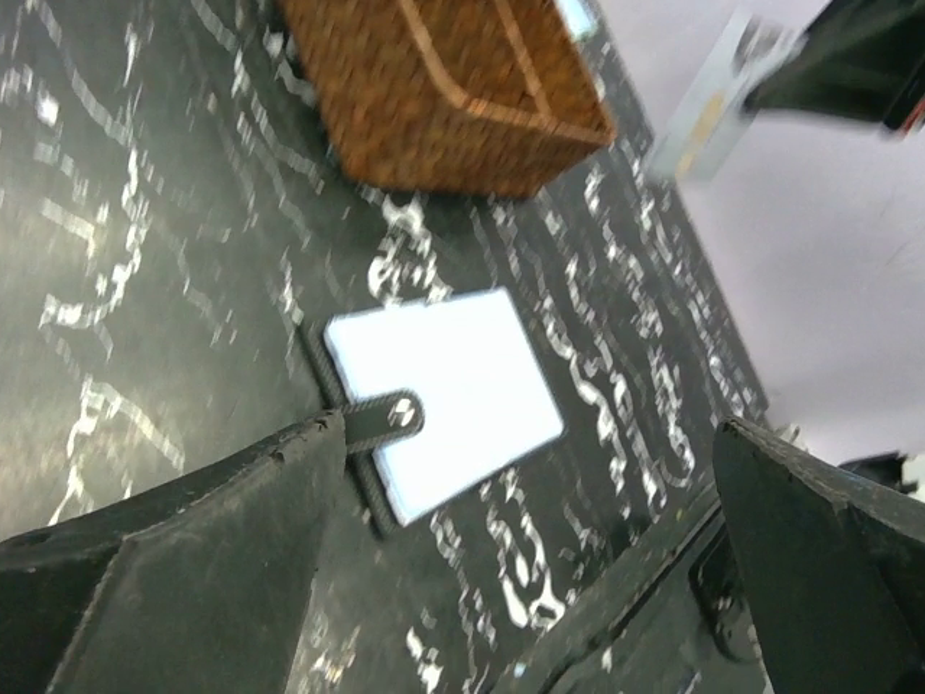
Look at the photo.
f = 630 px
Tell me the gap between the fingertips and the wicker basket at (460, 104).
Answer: The wicker basket at (460, 104) is 20.2 cm away.
